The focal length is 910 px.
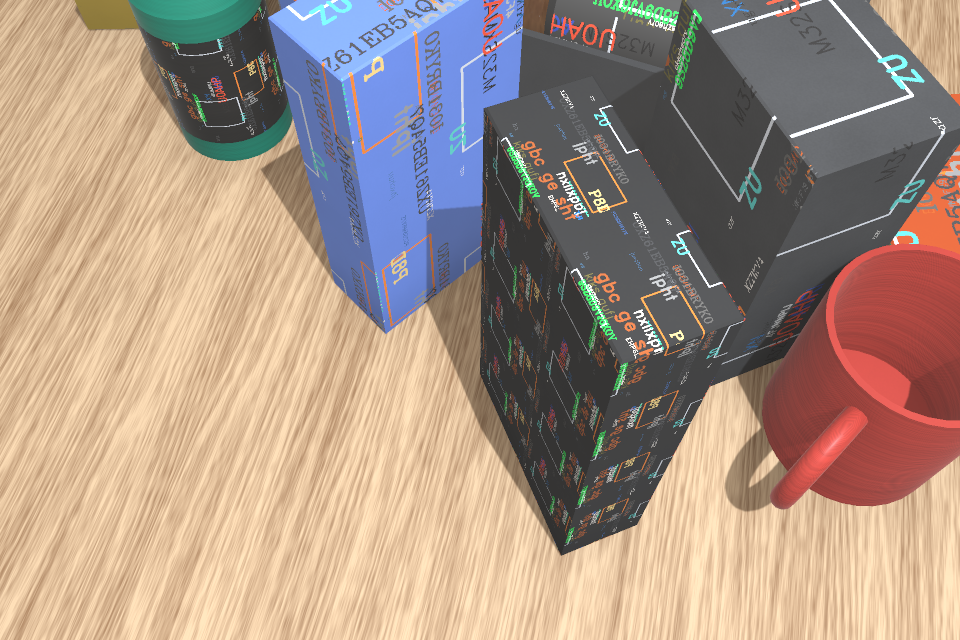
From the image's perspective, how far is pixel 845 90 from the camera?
0.317m

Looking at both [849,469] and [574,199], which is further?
[849,469]

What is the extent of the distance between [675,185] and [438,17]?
5.42 inches

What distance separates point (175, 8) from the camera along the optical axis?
0.416 metres

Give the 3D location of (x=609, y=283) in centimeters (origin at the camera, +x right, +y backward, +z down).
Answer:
(3.5, -24.8, -1.0)

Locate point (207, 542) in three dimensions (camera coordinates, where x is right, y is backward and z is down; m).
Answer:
(-0.120, -0.401, 0.098)

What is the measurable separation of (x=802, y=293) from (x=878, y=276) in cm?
3.5

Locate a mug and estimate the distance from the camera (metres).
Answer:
[894, 356], 0.435 metres

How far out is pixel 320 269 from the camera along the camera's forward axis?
0.471 metres

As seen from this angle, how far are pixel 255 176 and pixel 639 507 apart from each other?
274 millimetres

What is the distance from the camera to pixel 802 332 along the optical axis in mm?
390

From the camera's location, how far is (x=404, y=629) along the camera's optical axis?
1.257ft

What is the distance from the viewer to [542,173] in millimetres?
266

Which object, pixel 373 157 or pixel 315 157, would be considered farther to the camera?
pixel 315 157

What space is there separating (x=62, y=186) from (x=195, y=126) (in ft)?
0.271

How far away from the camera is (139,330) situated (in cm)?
45.3

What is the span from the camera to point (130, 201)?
49.2cm

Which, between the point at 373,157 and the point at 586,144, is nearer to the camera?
the point at 586,144
